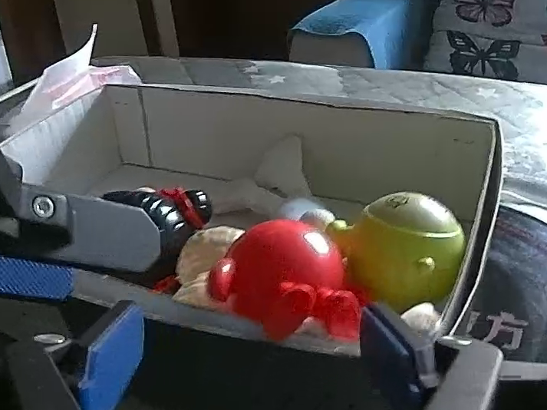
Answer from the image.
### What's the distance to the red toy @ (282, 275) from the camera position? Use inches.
7.5in.

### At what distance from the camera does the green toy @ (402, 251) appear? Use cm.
20.3cm.

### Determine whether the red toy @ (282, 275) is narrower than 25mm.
No.

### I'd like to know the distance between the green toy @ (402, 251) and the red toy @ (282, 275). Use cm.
4.7cm.

